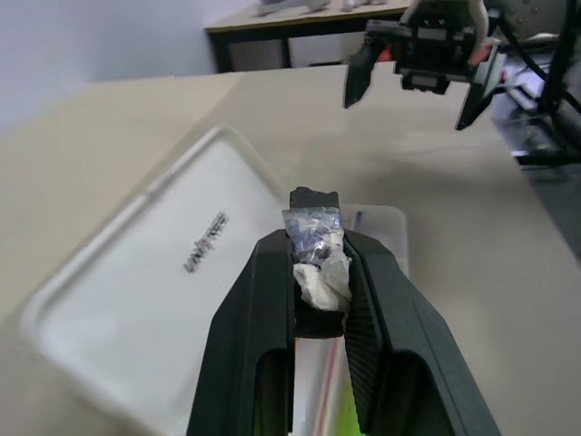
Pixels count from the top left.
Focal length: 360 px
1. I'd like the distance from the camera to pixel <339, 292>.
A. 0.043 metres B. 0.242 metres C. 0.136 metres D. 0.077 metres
D
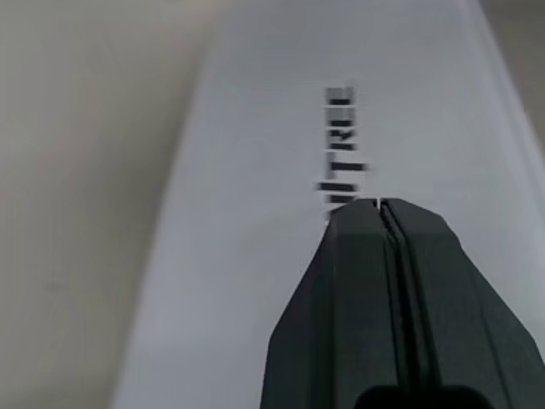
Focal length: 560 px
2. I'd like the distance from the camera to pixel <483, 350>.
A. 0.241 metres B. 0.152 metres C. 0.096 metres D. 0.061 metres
D
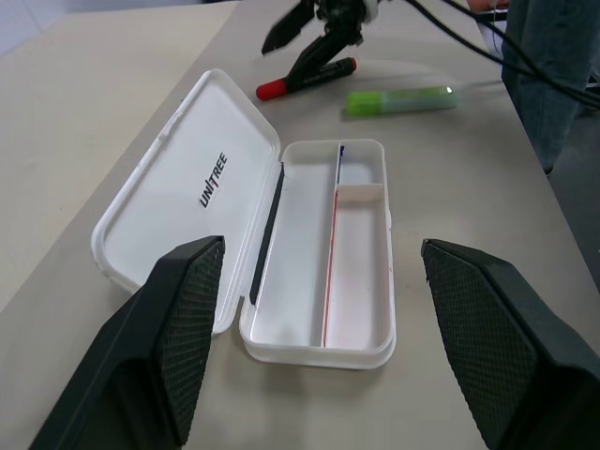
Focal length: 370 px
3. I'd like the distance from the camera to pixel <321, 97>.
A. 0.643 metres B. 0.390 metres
B
